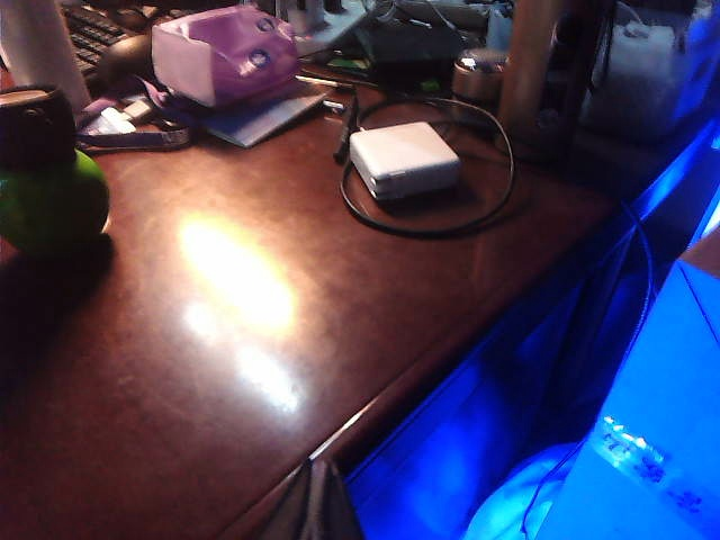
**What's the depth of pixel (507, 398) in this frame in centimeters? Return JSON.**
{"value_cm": 88}

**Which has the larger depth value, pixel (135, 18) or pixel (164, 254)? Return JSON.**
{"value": "pixel (135, 18)"}

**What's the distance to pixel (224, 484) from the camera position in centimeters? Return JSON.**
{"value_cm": 25}

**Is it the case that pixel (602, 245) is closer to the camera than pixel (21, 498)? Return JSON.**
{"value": false}

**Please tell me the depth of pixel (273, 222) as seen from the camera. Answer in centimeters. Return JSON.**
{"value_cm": 42}

